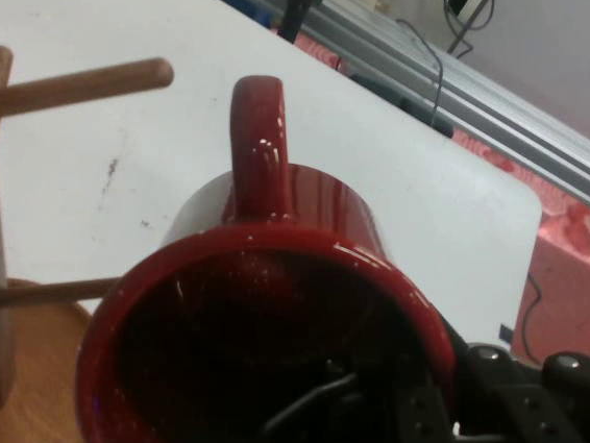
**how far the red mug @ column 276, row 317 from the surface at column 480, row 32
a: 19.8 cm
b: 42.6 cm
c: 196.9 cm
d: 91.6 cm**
d

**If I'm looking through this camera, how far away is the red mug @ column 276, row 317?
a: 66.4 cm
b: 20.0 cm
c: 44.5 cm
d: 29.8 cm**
b

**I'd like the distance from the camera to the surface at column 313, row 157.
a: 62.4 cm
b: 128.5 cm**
a

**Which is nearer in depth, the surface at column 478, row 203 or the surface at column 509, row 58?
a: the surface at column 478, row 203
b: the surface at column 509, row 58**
a

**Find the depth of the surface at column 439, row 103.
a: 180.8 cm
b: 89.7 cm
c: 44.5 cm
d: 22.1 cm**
b

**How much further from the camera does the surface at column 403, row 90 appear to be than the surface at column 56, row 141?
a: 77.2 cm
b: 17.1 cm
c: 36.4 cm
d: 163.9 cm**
c

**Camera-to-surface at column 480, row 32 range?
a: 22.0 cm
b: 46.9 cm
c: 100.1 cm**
c

